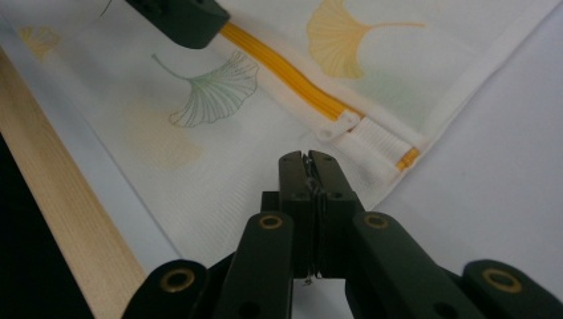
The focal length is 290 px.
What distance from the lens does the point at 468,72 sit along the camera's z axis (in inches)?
5.86

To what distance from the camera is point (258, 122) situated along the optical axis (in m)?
0.14

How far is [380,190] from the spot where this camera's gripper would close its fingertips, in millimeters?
36

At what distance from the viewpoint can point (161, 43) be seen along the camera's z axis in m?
0.17

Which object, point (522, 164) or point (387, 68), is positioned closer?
point (522, 164)

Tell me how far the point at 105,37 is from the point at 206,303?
19.4cm

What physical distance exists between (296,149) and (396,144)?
1.77 inches

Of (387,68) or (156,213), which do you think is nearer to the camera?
(156,213)

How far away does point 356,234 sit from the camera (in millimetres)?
62

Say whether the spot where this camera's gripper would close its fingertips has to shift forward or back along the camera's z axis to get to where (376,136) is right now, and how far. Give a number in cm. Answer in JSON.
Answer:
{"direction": "forward", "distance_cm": 2.1}

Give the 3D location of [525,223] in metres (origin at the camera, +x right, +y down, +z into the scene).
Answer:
(0.100, 0.026, 0.117)

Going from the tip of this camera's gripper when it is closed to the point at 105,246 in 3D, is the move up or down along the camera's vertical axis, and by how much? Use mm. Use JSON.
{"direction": "down", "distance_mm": 32}

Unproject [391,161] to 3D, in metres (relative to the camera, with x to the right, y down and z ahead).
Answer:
(0.048, 0.001, 0.127)

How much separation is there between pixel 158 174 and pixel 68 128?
63mm

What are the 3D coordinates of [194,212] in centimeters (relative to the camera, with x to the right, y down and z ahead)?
(-3.8, 2.3, 12.8)

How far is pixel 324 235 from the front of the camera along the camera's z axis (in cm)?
6.8

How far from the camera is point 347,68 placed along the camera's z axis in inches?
6.09

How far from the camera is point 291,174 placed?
82 mm

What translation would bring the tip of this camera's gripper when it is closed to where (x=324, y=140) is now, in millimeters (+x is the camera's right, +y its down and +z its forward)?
(12, -16, 25)

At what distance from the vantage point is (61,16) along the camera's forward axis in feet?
0.65

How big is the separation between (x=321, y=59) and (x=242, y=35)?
2.00 inches

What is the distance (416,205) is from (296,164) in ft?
0.21

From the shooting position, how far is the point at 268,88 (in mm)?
154

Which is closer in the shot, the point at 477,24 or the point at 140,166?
the point at 140,166

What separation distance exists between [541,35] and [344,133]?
0.413 feet
